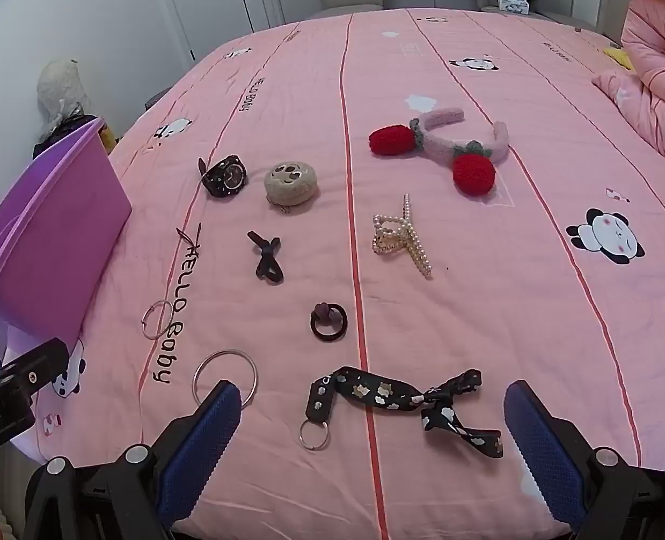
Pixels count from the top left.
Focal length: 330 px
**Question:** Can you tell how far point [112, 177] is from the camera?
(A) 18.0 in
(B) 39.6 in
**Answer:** (A) 18.0 in

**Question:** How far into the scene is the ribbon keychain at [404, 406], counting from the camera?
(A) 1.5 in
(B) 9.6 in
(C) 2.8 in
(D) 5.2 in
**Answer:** (B) 9.6 in

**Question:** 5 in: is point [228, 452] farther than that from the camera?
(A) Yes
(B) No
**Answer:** (A) Yes

